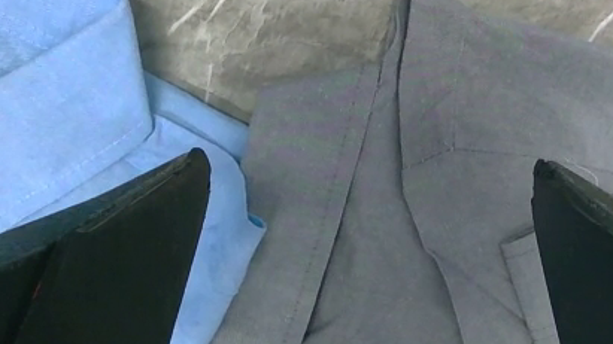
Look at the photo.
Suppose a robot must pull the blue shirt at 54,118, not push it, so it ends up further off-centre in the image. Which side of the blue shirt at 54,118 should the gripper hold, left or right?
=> left
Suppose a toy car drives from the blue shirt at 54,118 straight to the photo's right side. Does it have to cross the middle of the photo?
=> yes
